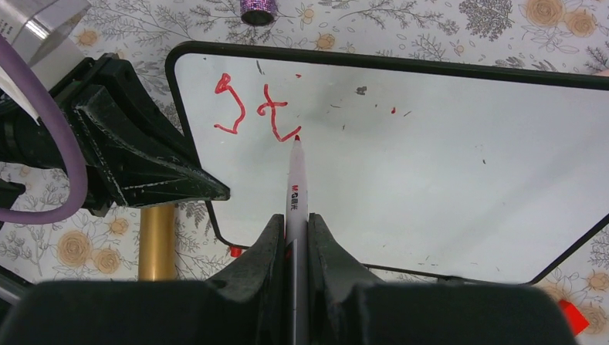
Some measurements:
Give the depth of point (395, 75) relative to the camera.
Approx. 0.193 m
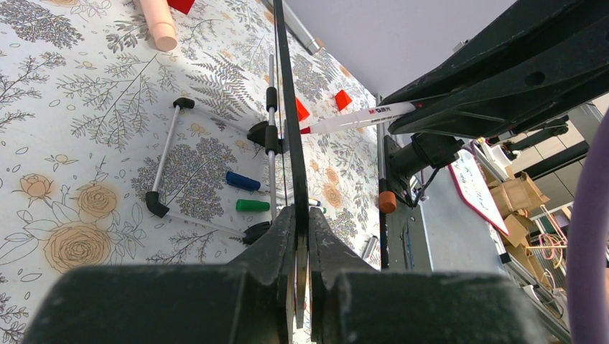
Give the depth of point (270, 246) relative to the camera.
Approx. 0.093 m
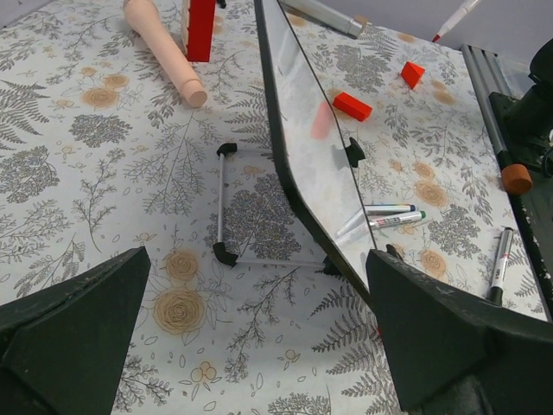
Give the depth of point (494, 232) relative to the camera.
Approx. 0.436 m
